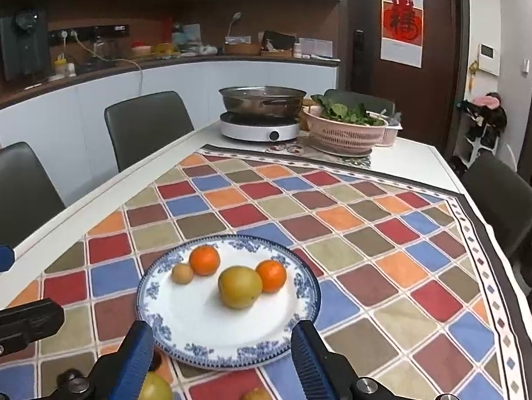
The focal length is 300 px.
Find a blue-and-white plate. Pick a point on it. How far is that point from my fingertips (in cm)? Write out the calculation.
Where the fingertips would meet: at (224, 328), depth ≈ 12.9 cm
Blue-and-white plate: at (194, 329), depth ≈ 31.9 cm
Forward = object depth - fingertip depth = 31.9 - 12.9 = 19.0 cm
Right of the fingertips ≈ -3.1 cm
Down from the fingertips ≈ 5.4 cm
Distance = sqrt(forward^2 + right^2 + down^2) = sqrt(19.0^2 + (-3.1)^2 + 5.4^2) = 20.0 cm
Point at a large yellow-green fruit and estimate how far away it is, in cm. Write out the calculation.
Position in the image: (240, 287)
Opposite edges: (218, 287), (262, 287)
Span in pixels = 262 - 218 = 44 px
Physical span ≈ 4.7 cm
Distance = focal length * physical span / span in pixels = 300 * 4.7 / 44 = 32.0 cm
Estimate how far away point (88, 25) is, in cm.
127.5
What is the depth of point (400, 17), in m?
1.444
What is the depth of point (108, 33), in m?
1.395
